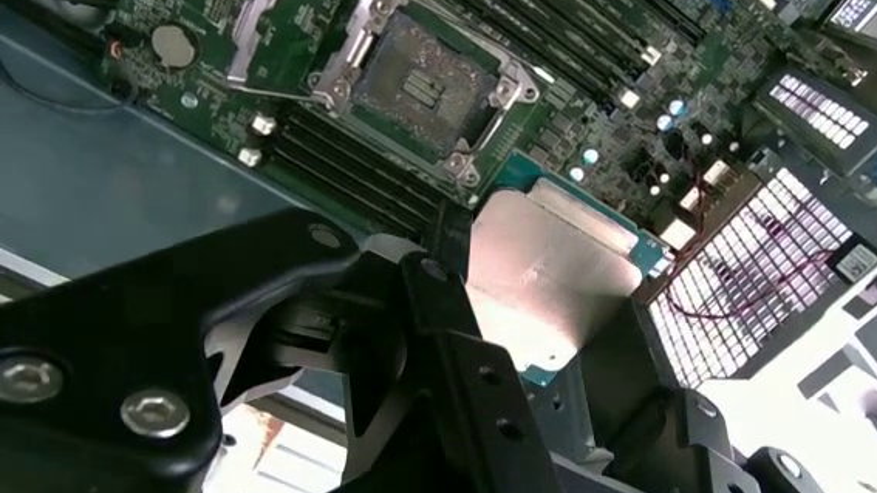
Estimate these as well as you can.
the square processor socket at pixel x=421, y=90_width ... 6.2 cm
